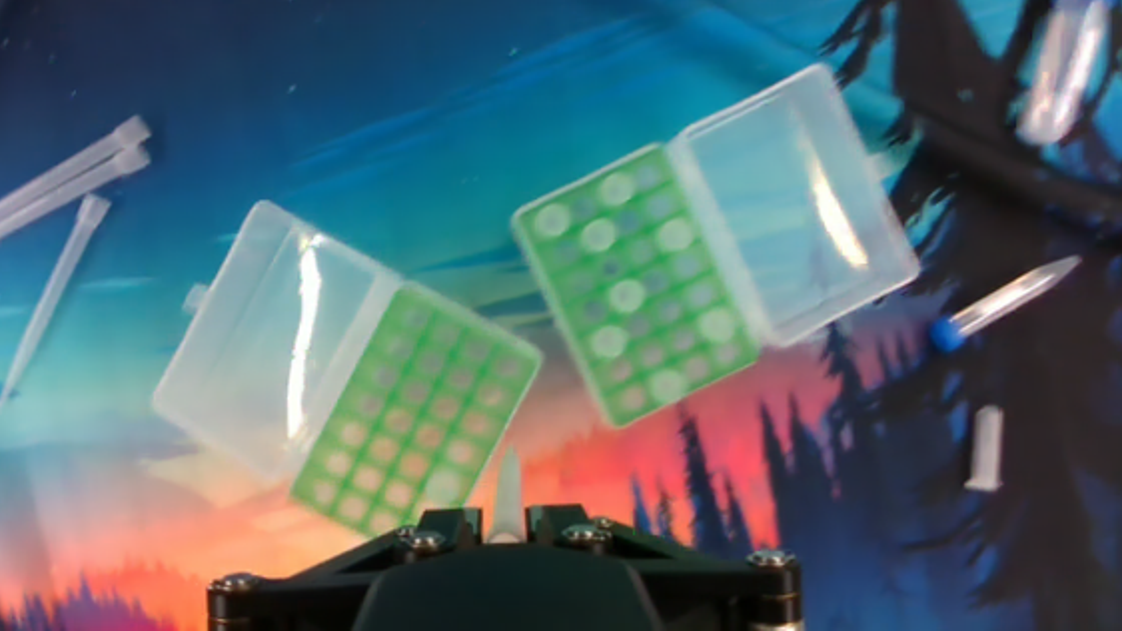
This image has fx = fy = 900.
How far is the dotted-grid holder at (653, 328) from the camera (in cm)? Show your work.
Actual size ~ 12.1 cm
Edges: (583, 179), (686, 394)
Size in the image = sqrt((686 - 583)**2 + (394 - 179)**2) = 238 px
Distance from the camera = focal length * actual size / size in the image = 900 * 12.1 / 238 = 45.8 cm
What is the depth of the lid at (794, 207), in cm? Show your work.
Actual size ~ 15.2 cm
Edges: (744, 103), (845, 312)
Size in the image = sqrt((845 - 744)**2 + (312 - 103)**2) = 232 px
Distance from the camera = focal length * actual size / size in the image = 900 * 15.2 / 232 = 59.0 cm
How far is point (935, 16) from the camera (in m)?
0.595
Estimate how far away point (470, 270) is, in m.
0.599
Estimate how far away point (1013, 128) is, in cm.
59.7
